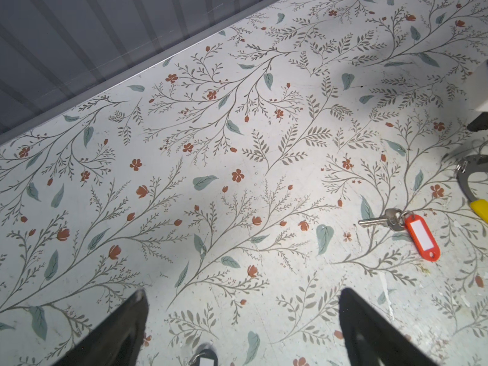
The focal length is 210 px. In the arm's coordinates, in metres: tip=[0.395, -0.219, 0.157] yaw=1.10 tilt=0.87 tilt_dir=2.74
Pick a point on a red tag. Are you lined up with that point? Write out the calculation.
Red tag: pixel (416, 225)
Going straight down, the gripper lands at: (251, 287)
Gap right in the image: about 0.187 m
Gap up in the image: about 0.057 m
Image right, in the arm's axes = (cos(yaw), sin(yaw)) = (cos(1.10), sin(1.10)) = (0.454, 0.891)
Image up, in the arm's axes = (-sin(yaw), cos(yaw)) = (-0.891, 0.454)
Move = gap right * image right + gap up * image up = 0.187 * (0.454, 0.891) + 0.057 * (-0.891, 0.454) = (0.034, 0.192) m
New position = tip + move = (0.395, -0.219) + (0.034, 0.192) = (0.429, -0.027) m
Length of the move = sqrt(0.034^2 + 0.192^2) = 0.195 m
Lined up (within 0.02 m)? 0.195 >= 0.02, so no
